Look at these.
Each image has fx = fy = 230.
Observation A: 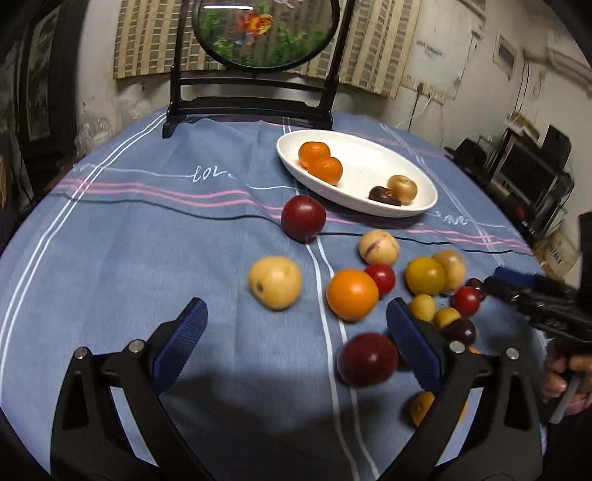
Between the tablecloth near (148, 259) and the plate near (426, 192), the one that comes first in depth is the tablecloth.
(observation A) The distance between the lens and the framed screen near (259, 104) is 44 cm.
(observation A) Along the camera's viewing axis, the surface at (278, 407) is 11 cm out.
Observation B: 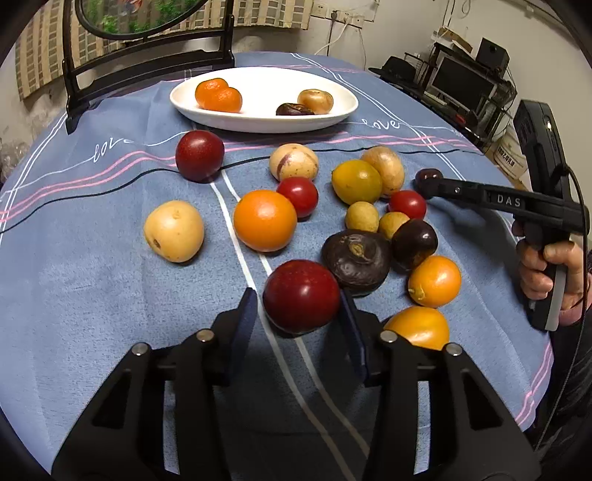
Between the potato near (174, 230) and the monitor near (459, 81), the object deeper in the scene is the monitor.
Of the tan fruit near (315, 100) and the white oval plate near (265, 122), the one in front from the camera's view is the white oval plate.
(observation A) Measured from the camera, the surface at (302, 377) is 13 cm away.
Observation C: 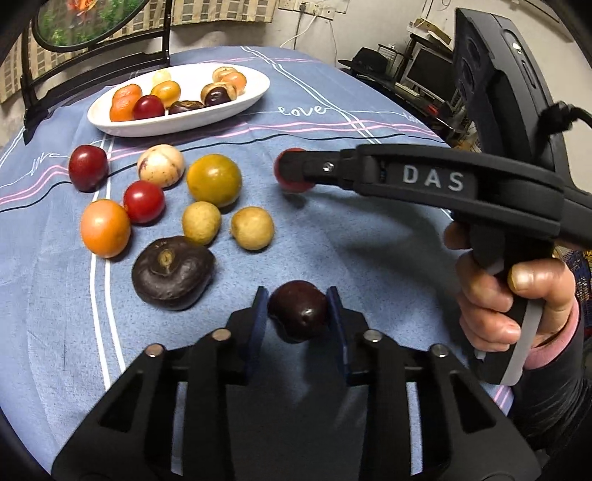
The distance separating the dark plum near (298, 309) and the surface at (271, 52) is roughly 64 cm.
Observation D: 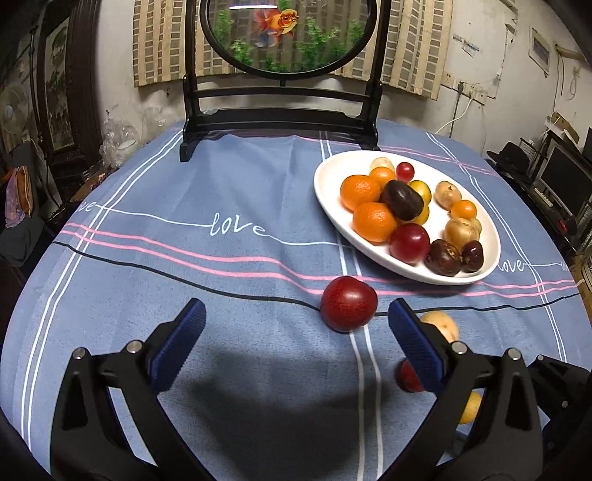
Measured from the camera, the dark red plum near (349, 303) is 14 cm away.
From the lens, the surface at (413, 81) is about 72 cm away.
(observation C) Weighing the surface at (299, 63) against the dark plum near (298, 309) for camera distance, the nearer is the dark plum near (298, 309).
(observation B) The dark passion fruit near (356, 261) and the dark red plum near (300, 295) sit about 5 cm from each other.
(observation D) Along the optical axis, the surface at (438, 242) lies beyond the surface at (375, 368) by 6 cm.
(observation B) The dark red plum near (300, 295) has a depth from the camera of 10 cm.
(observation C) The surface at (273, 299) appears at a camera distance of 12 cm.
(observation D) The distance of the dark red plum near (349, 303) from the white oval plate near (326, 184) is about 16 cm.
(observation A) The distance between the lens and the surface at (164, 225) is 19 cm.
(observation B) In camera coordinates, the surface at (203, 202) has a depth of 16 cm.
